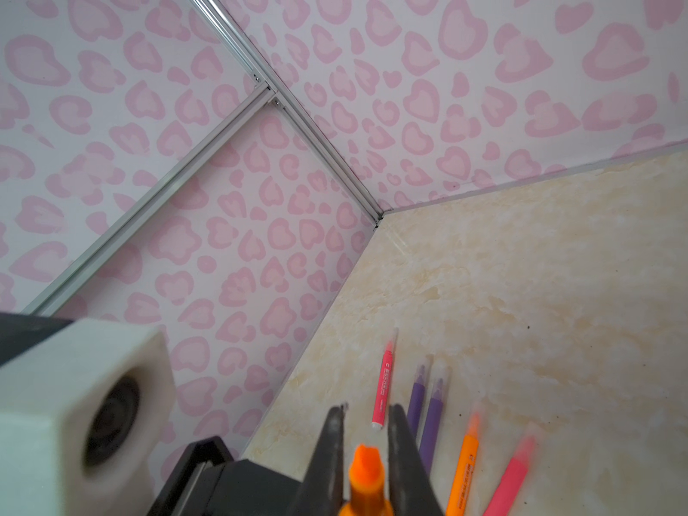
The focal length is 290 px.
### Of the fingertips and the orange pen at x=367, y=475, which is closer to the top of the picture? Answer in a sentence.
The fingertips are nearer the top of the picture than the orange pen at x=367, y=475.

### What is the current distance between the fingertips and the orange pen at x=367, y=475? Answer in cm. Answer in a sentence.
The Euclidean distance from the gripper fingertips to the orange pen at x=367, y=475 is 3.0 centimetres.

